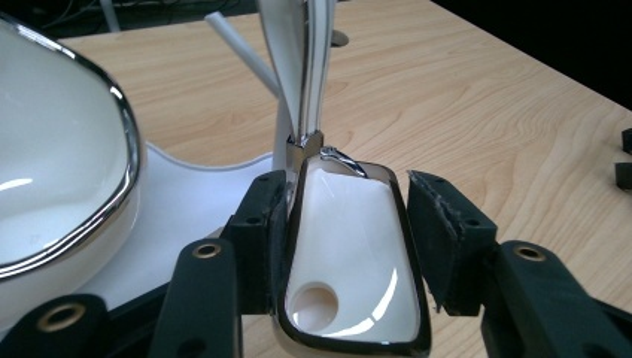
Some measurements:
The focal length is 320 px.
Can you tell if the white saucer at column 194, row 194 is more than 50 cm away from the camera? no
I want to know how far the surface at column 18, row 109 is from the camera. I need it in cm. 16.0 cm
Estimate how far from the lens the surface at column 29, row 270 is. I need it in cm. 10.6 cm
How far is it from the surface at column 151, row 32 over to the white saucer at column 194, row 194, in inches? 9.2 in
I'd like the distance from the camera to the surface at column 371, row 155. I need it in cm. 27.0 cm
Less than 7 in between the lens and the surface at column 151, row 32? no
